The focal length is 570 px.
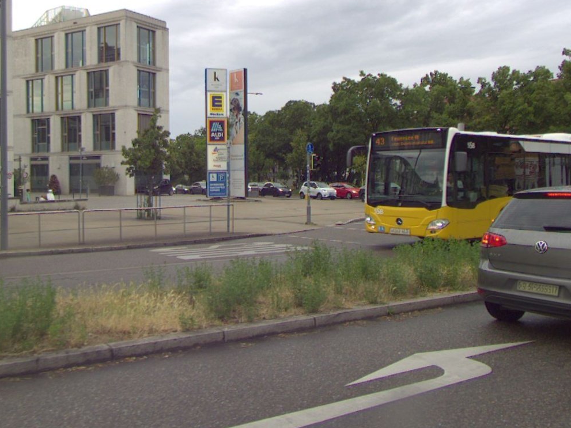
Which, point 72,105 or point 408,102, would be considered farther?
point 408,102

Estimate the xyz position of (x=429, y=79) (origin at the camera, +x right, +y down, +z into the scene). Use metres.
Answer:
(18.91, -17.45, 79.32)

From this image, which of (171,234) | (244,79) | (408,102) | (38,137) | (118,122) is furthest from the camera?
(408,102)

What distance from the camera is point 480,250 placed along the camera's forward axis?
19.9 feet

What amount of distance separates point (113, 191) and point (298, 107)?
112 ft

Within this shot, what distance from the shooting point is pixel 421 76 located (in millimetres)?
78793

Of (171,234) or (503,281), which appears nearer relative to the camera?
(503,281)

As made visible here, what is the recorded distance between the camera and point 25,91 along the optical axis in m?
54.6

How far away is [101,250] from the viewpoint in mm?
13039

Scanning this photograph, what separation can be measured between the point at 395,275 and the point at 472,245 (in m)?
1.75

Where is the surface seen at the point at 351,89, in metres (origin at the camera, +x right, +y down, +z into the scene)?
(7.44, -13.92, 67.22)

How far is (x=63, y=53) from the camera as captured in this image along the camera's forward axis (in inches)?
2053

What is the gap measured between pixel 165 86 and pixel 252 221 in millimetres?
37002

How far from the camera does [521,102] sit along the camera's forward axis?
60372mm

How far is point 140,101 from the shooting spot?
51667mm

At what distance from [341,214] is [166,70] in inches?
1356

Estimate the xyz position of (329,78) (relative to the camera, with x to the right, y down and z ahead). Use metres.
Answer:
(5.07, -15.77, 69.35)

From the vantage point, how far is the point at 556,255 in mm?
5587

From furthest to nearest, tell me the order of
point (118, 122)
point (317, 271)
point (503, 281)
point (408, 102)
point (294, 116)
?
1. point (294, 116)
2. point (408, 102)
3. point (118, 122)
4. point (317, 271)
5. point (503, 281)

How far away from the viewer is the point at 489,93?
7326 cm

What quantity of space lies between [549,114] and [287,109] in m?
29.4

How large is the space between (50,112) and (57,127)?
67.9 inches

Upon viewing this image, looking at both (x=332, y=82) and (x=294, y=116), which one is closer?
(x=332, y=82)
